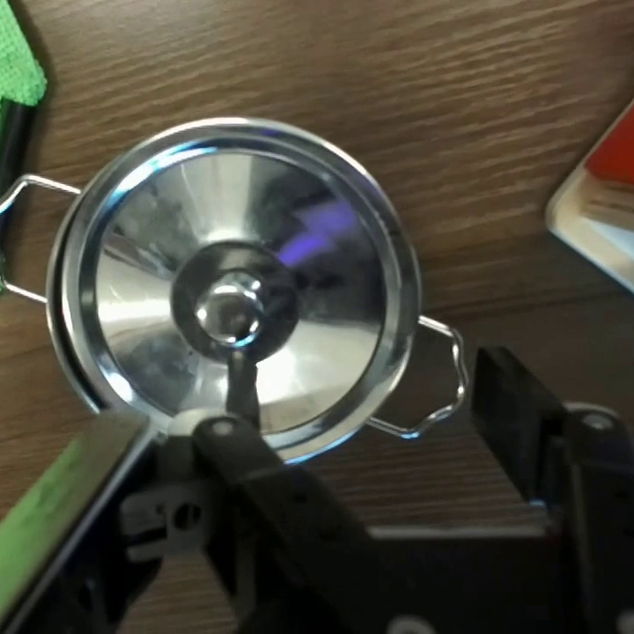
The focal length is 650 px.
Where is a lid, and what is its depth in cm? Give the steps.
Pixel: (232, 249)
Endpoints: (59, 237), (415, 322)
Apparent size = sqrt((415 - 59)^2 + (322 - 237)^2) = 366 px
Real size ≈ 10.8 cm
Distance from the camera = focal length * real size / apparent size = 650 * 10.8 / 366 = 19.2 cm
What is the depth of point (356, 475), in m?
0.229
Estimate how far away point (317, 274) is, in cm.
18.9
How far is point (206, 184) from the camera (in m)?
0.182
